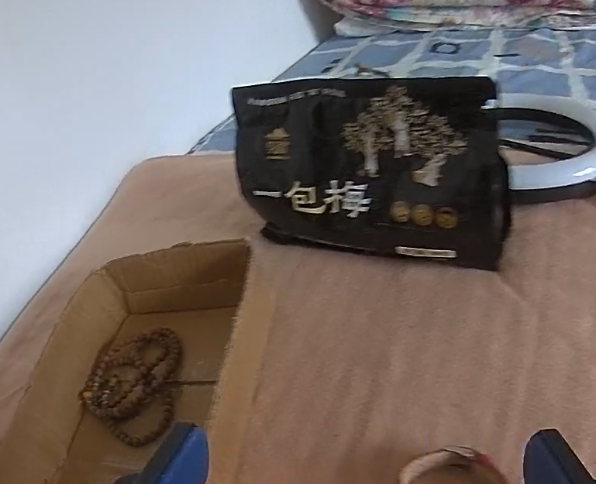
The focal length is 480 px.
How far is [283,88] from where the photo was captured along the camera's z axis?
0.384 metres

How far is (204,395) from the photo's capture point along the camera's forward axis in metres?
0.331

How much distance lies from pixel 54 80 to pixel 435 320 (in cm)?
55.2

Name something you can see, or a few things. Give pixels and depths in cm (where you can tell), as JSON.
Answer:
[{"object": "box", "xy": [233, 350], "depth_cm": 28.0}, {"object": "ring light", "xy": [578, 152]}]

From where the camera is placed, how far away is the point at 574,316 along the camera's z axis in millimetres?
292

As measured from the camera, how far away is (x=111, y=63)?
0.627 meters

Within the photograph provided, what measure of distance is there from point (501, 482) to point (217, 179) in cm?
49.1

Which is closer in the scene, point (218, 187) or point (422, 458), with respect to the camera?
point (422, 458)

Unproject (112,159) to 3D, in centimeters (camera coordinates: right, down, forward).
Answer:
(-27.0, -12.4, 65.2)

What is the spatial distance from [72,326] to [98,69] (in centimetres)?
40.7

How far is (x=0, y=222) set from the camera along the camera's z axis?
0.501 meters

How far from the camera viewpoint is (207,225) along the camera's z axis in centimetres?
52.6

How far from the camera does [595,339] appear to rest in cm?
27.2

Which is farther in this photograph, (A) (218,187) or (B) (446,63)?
(B) (446,63)

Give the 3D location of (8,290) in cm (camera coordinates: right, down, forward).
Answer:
(-36.2, 4.8, 51.3)

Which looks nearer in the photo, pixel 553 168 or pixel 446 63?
pixel 553 168

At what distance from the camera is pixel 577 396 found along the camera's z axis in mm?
245

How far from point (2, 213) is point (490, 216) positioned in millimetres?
531
